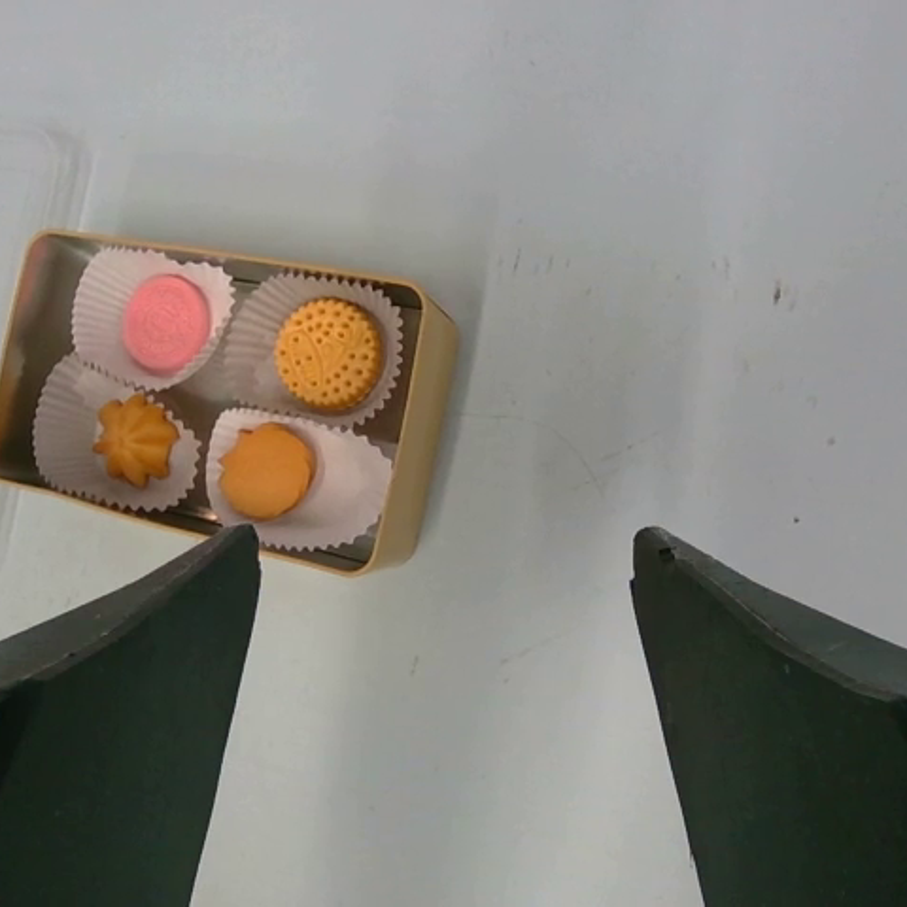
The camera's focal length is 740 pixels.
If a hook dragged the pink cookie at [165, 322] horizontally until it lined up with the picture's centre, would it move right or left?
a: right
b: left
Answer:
a
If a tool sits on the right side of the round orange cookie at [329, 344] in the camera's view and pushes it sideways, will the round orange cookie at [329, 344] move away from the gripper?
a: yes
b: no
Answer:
a
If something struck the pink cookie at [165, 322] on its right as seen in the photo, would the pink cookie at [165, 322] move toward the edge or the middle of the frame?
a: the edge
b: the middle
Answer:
a
